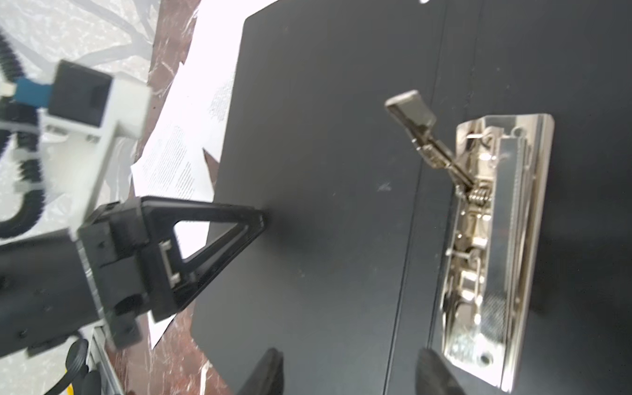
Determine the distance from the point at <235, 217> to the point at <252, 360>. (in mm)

It comes to 103mm.

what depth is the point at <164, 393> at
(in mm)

376mm, roughly.

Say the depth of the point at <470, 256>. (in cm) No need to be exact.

Roughly 13cm from the viewpoint.

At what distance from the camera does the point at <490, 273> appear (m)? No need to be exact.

Around 0.12m.

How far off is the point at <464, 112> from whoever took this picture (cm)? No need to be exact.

Depth: 14cm.

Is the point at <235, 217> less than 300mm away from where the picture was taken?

Yes

